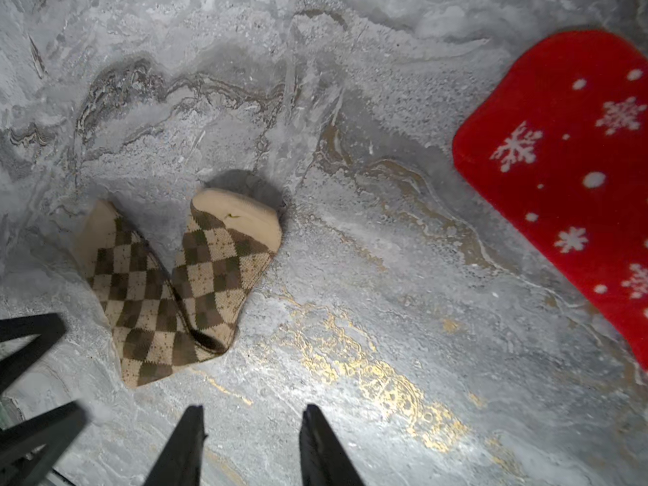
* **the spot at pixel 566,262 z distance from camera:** 19.0 centimeters
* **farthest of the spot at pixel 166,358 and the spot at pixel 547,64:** The spot at pixel 166,358
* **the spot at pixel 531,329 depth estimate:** 19.8 centimeters
